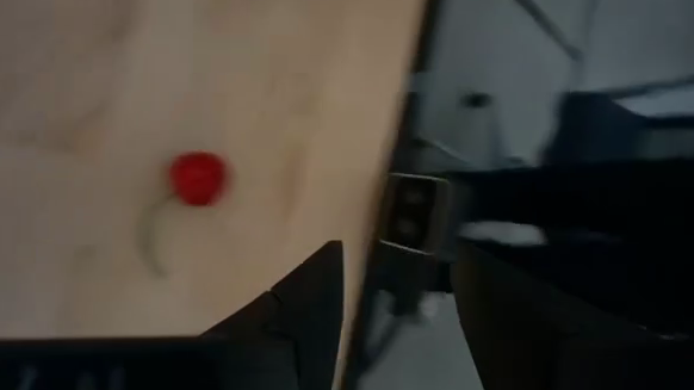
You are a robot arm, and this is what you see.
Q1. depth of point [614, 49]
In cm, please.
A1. 226.7 cm

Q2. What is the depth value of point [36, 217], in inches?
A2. 6.2 in

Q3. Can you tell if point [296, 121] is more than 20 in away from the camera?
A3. No

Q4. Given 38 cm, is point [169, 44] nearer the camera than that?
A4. Yes

